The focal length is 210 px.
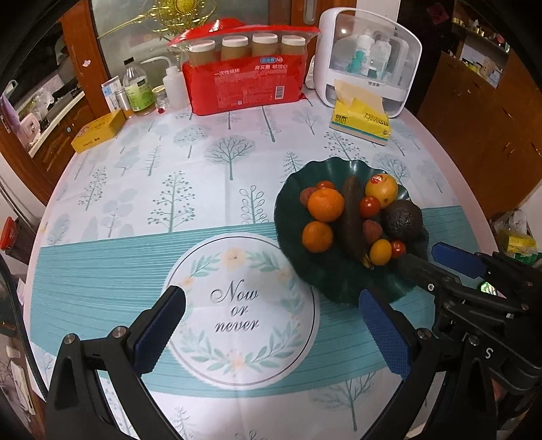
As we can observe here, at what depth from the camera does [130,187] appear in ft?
1.08

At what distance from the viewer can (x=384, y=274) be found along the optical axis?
24.6 cm

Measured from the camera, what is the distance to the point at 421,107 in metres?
1.44

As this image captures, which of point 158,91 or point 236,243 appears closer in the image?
point 236,243

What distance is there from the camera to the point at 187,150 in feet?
1.23

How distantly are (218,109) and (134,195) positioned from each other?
0.28 meters

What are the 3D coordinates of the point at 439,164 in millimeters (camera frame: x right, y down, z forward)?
(435, -167, 381)

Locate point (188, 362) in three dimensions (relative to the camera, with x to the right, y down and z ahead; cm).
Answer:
(-9.8, 16.0, 19.9)

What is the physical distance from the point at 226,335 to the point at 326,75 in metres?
0.54

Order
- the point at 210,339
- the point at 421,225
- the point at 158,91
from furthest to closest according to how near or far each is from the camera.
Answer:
the point at 158,91, the point at 421,225, the point at 210,339

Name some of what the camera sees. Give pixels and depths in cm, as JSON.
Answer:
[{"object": "dark green scalloped plate", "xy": [338, 288], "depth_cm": 23.1}]

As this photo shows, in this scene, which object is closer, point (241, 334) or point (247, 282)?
point (241, 334)

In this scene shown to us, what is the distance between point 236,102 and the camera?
0.42 meters

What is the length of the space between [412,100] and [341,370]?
2.57 m

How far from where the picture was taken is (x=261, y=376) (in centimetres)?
19.6

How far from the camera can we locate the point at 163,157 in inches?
14.41

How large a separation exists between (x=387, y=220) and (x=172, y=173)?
36.3 centimetres

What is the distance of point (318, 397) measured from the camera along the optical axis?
18.0 centimetres
